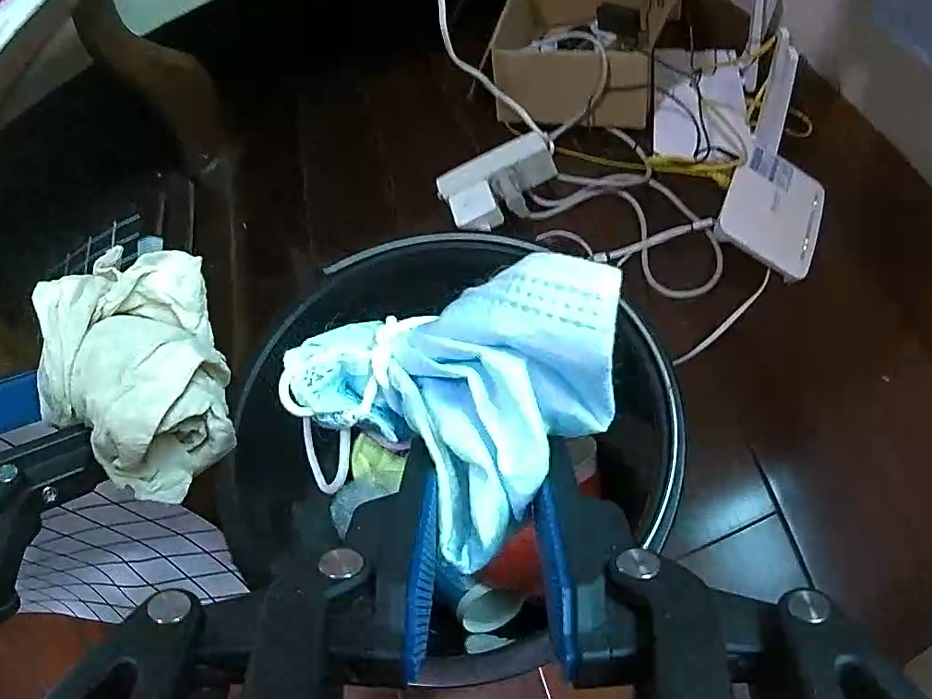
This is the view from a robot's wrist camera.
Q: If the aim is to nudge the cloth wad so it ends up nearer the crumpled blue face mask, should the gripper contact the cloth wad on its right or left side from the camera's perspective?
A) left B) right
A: A
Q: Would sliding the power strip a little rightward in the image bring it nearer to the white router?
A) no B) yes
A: B
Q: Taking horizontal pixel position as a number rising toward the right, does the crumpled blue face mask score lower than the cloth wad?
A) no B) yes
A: A
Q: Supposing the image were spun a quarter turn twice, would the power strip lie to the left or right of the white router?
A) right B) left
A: A
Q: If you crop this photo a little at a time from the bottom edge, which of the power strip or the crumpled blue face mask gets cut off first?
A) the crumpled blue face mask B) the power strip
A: A
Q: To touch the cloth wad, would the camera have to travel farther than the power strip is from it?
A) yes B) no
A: B
